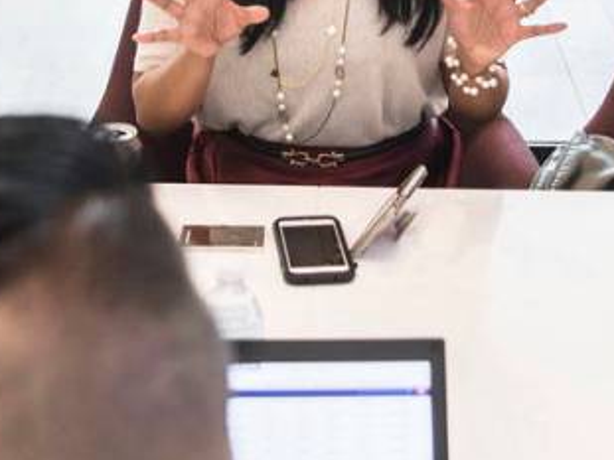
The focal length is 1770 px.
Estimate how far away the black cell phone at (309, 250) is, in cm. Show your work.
Opposite edges: (276, 251), (351, 251)
Physical size parallel to the image plane ≈ 9.0 cm
Apparent size = 351 - 276 = 75 px
Depth = focal length × physical size / apparent size = 1770 × 9.0 / 75 = 212.4 cm
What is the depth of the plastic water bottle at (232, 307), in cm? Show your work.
Opposite edges: (218, 267), (250, 338)
Physical size parallel to the image plane ≈ 8.4 cm
Apparent size = √((250 - 218)² + (338 - 267)²) = 78 px
Depth = focal length × physical size / apparent size = 1770 × 8.4 / 78 = 190.6 cm
